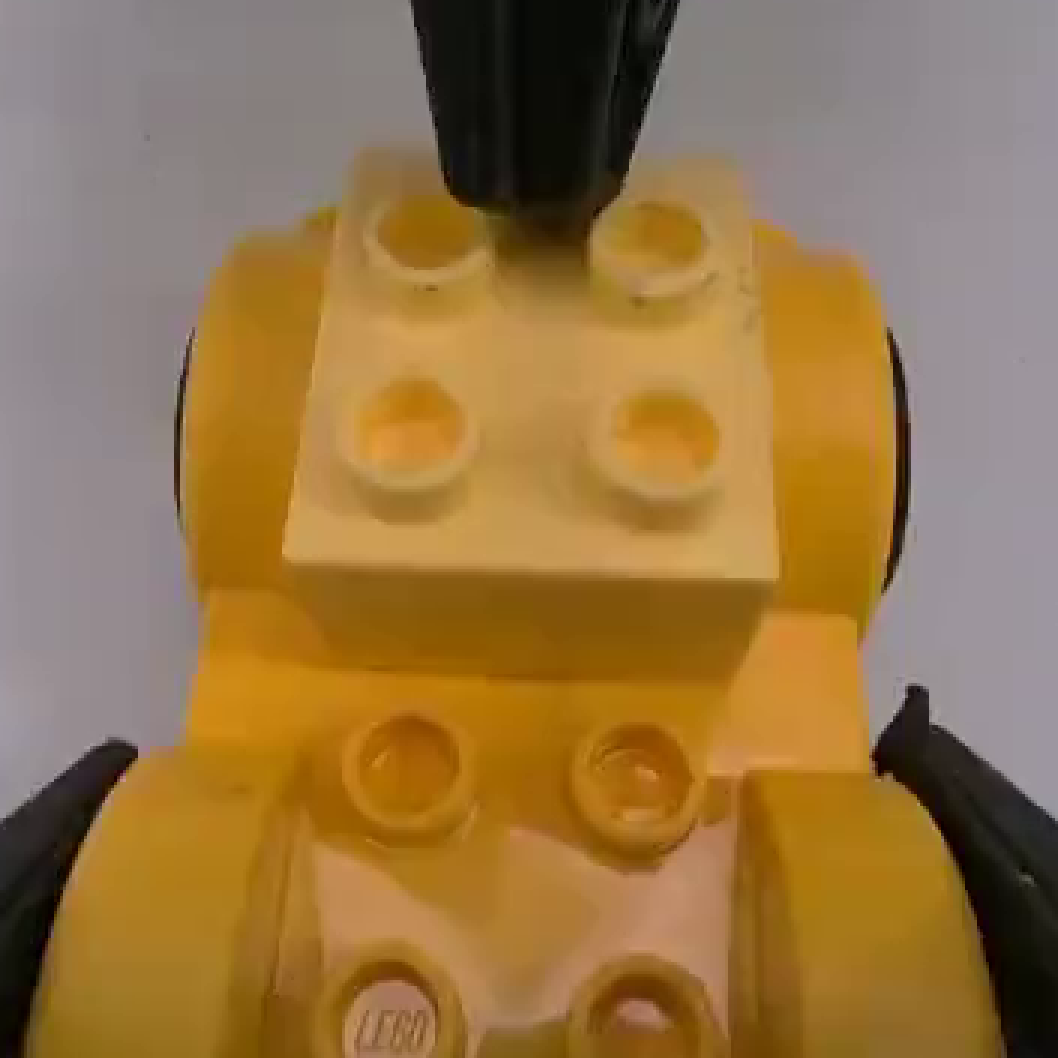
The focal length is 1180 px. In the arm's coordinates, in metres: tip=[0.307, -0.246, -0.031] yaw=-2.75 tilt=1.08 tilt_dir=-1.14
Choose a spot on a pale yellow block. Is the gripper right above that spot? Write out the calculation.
Pale yellow block: at (534, 514)
Where the gripper would land: (517, 799)
Error right in the image ≈ 0.003 m
Error up in the image ≈ 0.010 m
Image right, in the arm's axes = (cos(yaw), sin(yaw)) = (cos(-2.75), sin(-2.75)) = (-0.924, -0.382)
Image up, in the arm's axes = (-sin(yaw), cos(yaw)) = (0.382, -0.924)
Move = error right × image right + error up × image up = 0.003 × (-0.924, -0.382) + 0.010 × (0.382, -0.924) = (0.001, -0.010) m
Goal = tip + move = (0.307, -0.246) + (0.001, -0.010) = (0.308, -0.256) m
Length of the move = √(0.001² + (-0.010)²) = 0.010 m
Lined up (within 0.02 m)? 0.010 < 0.02, so yes
